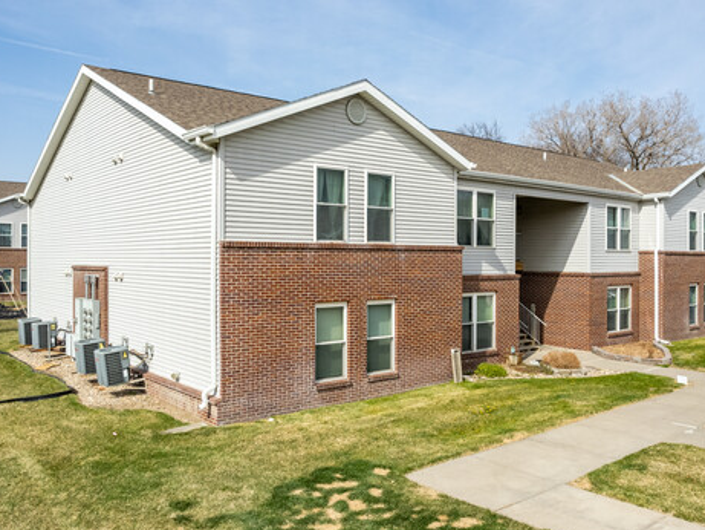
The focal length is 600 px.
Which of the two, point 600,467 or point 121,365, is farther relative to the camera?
point 121,365

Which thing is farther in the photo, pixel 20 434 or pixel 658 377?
pixel 658 377

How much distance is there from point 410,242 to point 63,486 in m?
9.40

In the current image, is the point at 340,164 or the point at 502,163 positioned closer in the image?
the point at 340,164

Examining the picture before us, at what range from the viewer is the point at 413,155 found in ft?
51.0

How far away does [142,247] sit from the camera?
15373 millimetres

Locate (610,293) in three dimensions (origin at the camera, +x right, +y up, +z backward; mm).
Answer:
(9930, -1081, -22824)

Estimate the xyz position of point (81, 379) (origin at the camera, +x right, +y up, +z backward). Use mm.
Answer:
(-7251, -3052, -16558)

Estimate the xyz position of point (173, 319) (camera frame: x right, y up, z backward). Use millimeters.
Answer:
(-4074, -1235, -13986)

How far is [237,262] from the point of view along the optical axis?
12.3 m

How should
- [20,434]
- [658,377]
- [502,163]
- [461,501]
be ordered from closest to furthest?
1. [461,501]
2. [20,434]
3. [658,377]
4. [502,163]

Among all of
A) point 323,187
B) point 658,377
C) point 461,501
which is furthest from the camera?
point 658,377

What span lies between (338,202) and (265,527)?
26.6 feet

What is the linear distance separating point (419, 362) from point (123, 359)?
7.38 m

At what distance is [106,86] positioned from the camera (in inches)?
634

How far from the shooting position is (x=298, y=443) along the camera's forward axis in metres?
10.9

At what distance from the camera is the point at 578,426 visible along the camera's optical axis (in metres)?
11.6

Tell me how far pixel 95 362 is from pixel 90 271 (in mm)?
3651

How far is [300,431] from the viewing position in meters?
11.7

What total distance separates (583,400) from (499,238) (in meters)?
6.76

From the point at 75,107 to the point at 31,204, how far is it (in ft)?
22.5

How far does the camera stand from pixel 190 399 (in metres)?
13.1

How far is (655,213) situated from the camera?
2387cm
